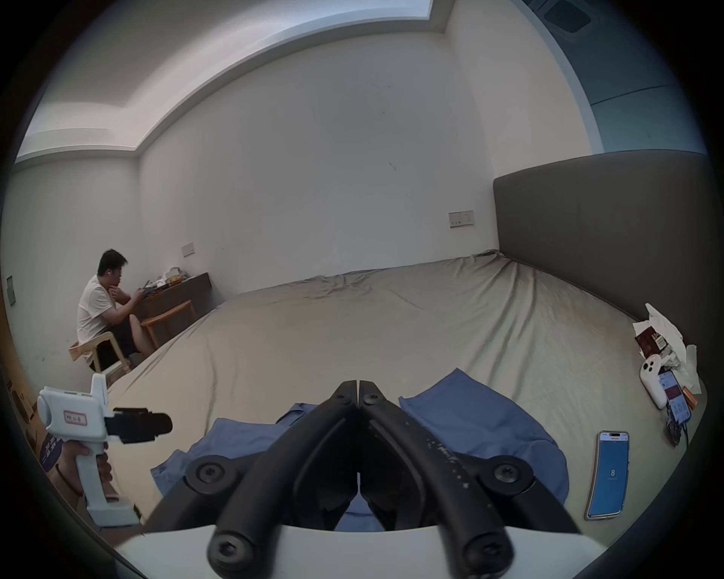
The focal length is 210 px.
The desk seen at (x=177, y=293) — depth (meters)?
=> 1.185
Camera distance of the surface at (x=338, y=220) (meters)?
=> 1.315
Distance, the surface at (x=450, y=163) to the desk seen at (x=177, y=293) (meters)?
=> 2.077
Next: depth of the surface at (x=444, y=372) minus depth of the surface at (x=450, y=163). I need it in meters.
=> -0.714
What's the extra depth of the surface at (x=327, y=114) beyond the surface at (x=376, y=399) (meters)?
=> 0.999
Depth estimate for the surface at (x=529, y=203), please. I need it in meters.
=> 0.785
